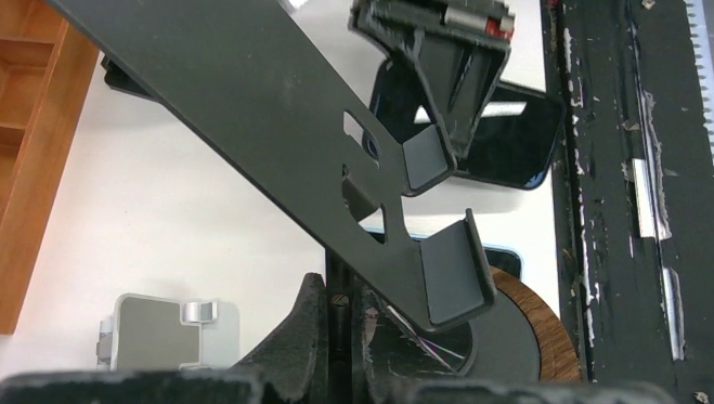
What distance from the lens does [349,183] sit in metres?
0.107

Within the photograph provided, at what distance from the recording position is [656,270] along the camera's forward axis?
37.9 cm

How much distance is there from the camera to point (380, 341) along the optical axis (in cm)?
8.9

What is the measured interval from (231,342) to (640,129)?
398 mm

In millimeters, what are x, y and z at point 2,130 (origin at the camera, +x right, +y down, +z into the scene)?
(-309, -62, 403)

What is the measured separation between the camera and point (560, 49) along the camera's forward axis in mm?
447

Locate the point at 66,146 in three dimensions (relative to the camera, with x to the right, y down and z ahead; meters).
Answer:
(-0.273, -0.052, 0.437)

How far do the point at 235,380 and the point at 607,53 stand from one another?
49.5cm

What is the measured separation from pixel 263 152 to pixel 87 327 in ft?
1.293

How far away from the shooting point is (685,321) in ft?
1.193

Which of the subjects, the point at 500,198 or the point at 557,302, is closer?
the point at 557,302

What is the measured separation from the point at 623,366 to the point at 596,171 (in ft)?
0.531

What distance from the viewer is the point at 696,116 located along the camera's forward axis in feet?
1.359

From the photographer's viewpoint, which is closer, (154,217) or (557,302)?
(557,302)

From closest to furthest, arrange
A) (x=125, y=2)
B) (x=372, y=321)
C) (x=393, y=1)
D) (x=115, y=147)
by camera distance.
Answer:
(x=125, y=2) → (x=372, y=321) → (x=393, y=1) → (x=115, y=147)

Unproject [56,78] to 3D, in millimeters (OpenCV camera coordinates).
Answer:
(-269, -110, 418)

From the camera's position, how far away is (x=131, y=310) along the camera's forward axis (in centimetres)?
29.7

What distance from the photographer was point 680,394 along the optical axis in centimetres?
34.7

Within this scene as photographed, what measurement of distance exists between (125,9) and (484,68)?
0.291 m

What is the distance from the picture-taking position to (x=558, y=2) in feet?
1.516

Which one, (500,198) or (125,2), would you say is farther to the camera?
(500,198)

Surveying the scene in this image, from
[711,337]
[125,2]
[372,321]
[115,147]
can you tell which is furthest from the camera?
[115,147]

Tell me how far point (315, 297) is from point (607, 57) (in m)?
0.432
